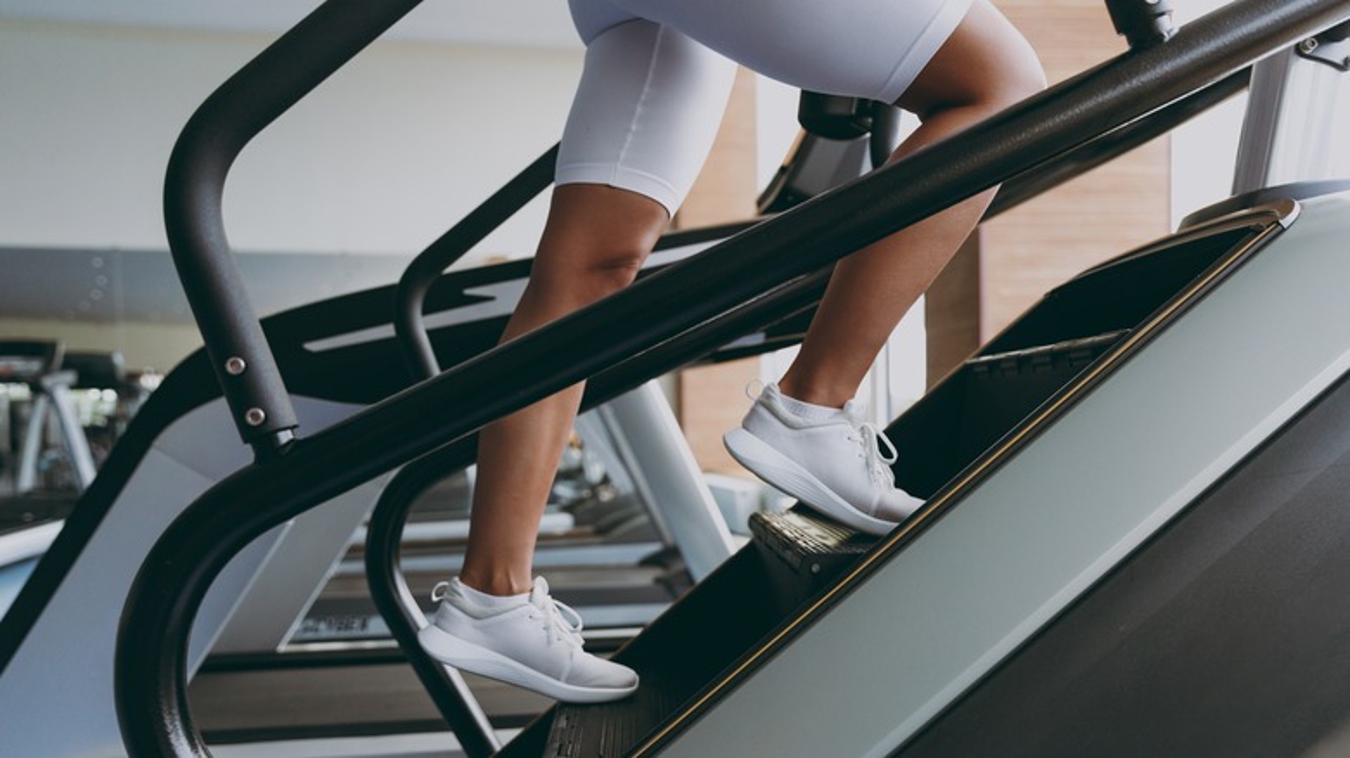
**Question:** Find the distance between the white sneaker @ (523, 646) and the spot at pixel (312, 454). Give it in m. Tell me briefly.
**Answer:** approx 0.46 meters

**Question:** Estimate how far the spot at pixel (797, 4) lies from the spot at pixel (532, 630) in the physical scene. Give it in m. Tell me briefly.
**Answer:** About 0.81 meters.

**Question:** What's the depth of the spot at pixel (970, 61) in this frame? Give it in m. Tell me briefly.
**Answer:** 1.67 meters from the camera.

